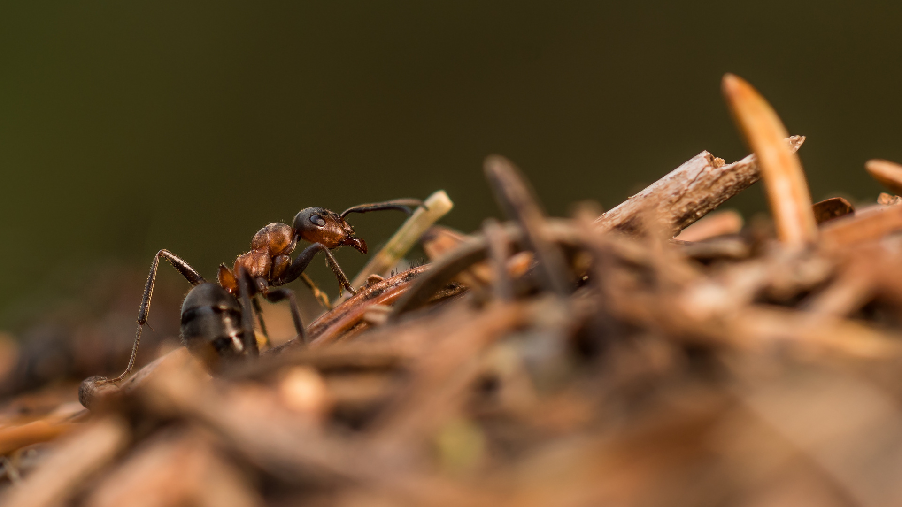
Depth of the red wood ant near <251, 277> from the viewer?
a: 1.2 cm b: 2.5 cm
b
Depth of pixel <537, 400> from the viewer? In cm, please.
1.1 cm.
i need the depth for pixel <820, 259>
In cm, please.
1.2 cm.
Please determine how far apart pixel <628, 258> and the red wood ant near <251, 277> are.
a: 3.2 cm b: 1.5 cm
b
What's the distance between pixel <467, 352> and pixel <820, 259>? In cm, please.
0.5 cm.
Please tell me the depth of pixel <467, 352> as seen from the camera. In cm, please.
1.2 cm.
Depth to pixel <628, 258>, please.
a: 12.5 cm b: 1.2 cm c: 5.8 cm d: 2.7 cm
b
